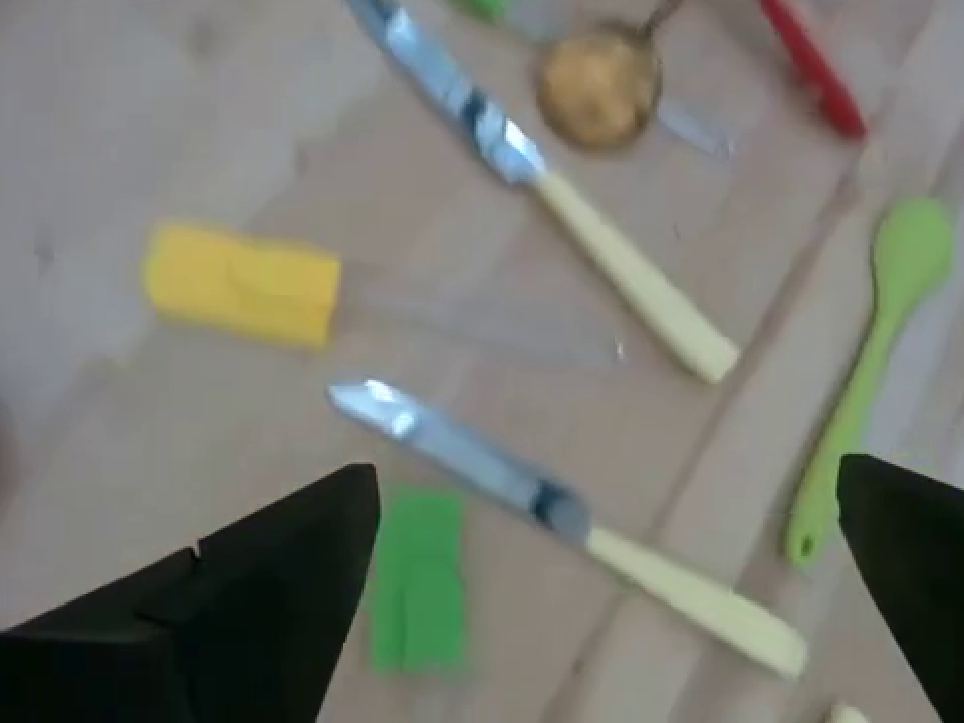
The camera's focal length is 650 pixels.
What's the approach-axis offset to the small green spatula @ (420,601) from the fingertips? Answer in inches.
3.3 in.

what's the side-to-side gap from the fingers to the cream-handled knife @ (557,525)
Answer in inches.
0.2 in left.

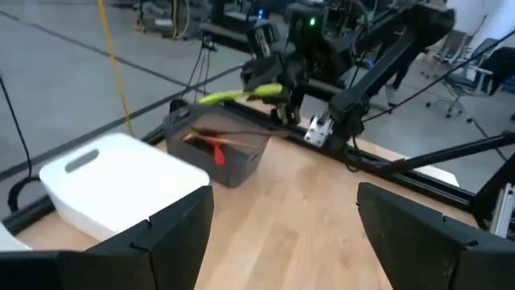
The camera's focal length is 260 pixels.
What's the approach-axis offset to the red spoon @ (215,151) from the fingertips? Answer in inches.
15.0 in.

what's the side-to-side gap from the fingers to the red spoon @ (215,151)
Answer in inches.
3.9 in left.

